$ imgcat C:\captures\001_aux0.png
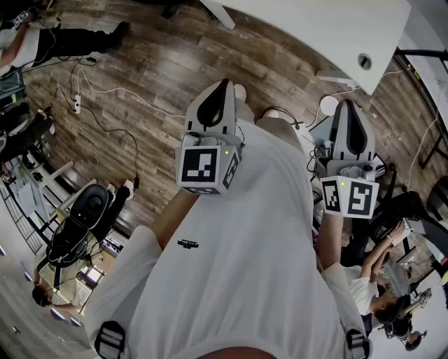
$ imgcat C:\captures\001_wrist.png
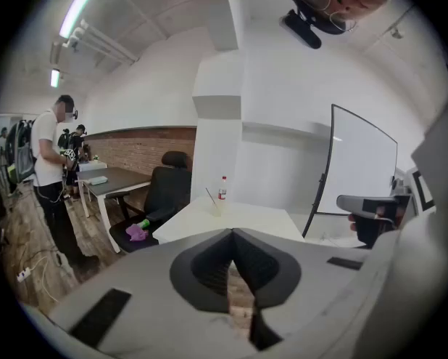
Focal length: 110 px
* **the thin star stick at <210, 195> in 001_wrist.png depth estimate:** 38 inches
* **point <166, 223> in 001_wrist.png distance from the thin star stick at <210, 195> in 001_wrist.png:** 18 inches
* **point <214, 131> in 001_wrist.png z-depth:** 34 inches
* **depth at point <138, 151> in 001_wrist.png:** 51 inches
